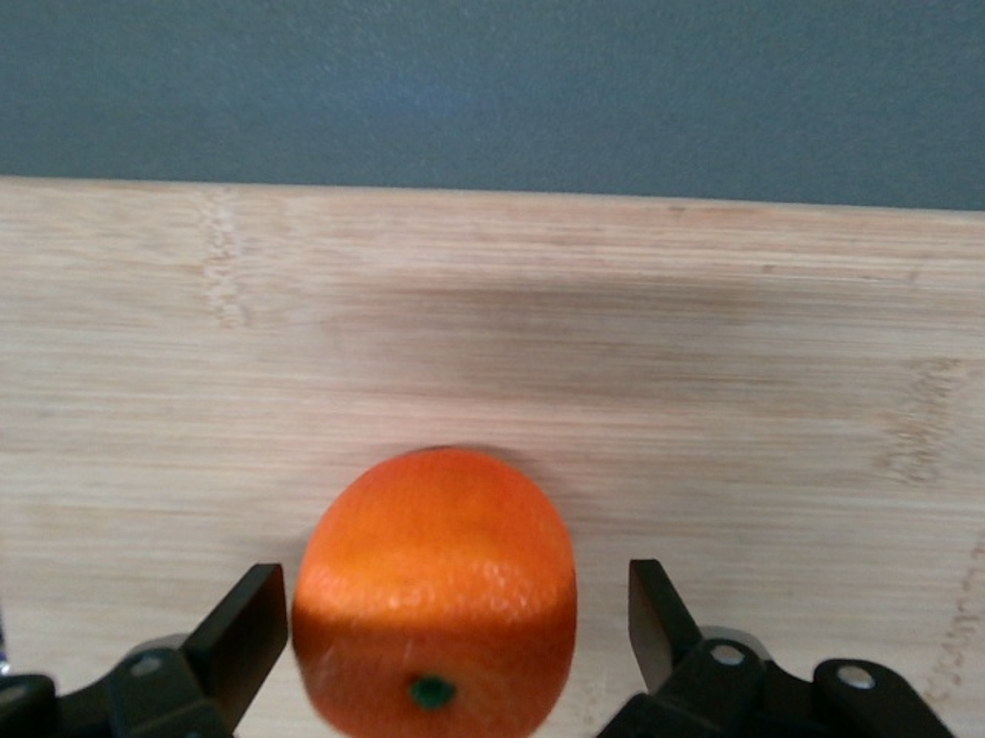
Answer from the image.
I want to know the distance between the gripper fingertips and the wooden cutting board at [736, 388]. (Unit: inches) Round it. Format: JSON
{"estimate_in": 4}
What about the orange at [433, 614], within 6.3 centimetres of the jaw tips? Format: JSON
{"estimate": true}
